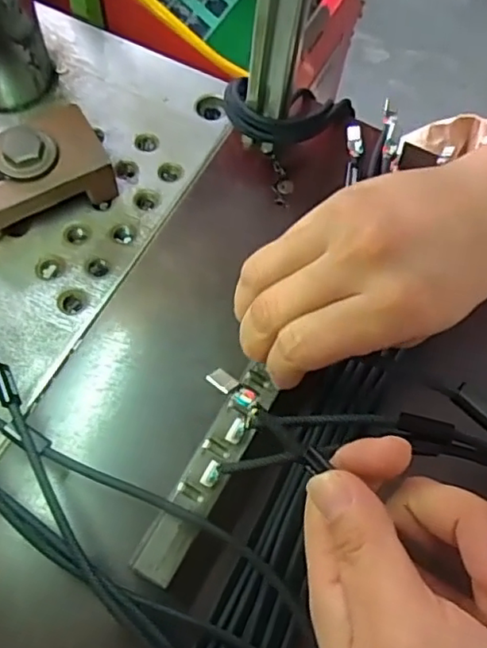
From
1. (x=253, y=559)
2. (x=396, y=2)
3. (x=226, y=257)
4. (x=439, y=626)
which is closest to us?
(x=439, y=626)

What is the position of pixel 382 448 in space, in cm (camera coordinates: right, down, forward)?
(4.5, 4.0, 19.5)

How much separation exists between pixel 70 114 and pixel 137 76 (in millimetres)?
74

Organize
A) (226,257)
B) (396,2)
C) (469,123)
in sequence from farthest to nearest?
(396,2), (469,123), (226,257)

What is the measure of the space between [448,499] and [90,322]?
19.2cm

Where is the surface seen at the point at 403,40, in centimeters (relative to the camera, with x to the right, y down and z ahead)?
(45.0, -79.7, 172.4)

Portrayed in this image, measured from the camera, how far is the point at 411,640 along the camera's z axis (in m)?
0.158

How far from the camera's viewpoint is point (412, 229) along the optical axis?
22.3cm

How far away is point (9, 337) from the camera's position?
29.8 centimetres

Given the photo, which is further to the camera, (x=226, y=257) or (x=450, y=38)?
(x=450, y=38)

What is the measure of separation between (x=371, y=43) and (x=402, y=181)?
1.646m

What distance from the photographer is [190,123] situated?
0.368 m

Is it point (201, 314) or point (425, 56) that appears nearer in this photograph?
point (201, 314)

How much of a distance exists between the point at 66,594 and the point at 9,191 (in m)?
0.193

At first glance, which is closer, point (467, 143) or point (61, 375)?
point (61, 375)

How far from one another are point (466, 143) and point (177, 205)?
661mm

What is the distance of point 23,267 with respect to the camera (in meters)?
0.319

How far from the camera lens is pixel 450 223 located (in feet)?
0.753

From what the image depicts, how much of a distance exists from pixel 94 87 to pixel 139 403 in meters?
0.207

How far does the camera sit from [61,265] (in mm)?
320

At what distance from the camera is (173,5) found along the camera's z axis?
1.494ft

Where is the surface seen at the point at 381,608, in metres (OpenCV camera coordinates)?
(0.038, 0.079, 0.165)

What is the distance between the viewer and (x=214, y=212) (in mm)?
343
